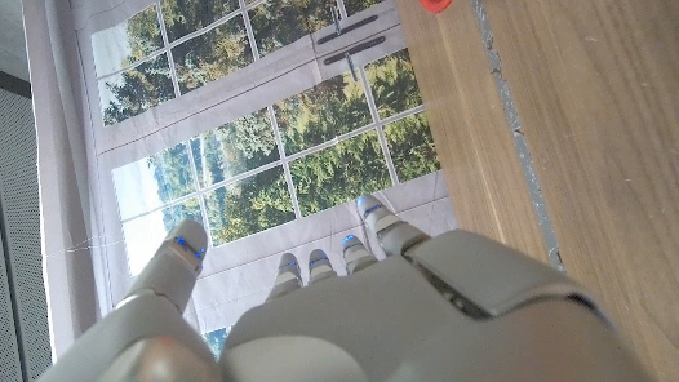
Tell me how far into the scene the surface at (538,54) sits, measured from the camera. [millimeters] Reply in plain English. Measured from the camera, the surface at (538,54) is 246 mm away.
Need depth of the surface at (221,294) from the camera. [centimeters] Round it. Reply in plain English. The distance between the lens and the surface at (221,294) is 56 cm.
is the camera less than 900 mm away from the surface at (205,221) Yes.
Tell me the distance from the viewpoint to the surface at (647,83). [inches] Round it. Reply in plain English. Measured from the camera, the surface at (647,83) is 7 in away.
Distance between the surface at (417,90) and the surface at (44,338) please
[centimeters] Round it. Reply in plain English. Taking depth into account, the surface at (417,90) and the surface at (44,338) are 158 cm apart.
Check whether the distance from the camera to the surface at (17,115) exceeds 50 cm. Yes.
